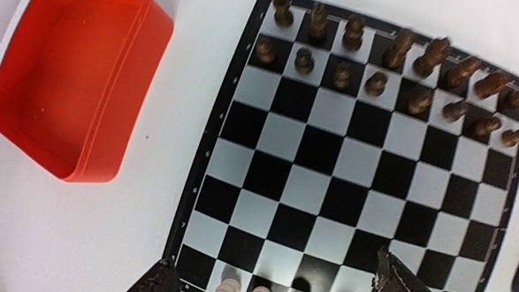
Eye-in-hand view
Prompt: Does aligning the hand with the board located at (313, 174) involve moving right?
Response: yep

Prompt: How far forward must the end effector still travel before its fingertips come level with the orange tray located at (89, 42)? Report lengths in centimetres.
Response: In the pointing direction, the distance still to close between the jaws and the orange tray located at (89, 42) is 24.6 centimetres.

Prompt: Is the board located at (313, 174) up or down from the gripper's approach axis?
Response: To aim directly at the board located at (313, 174), the end effector must shift, in its own frame, down.

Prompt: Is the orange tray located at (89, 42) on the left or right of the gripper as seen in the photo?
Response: The orange tray located at (89, 42) lies to the gripper's left.

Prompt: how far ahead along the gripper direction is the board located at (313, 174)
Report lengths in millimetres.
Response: The fingertips would come level with the board located at (313, 174) after a forward move of 127 millimetres.

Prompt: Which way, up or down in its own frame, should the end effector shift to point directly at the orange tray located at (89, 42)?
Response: In the end effector's frame, pointing straight at the orange tray located at (89, 42) requires the gripper to move up.

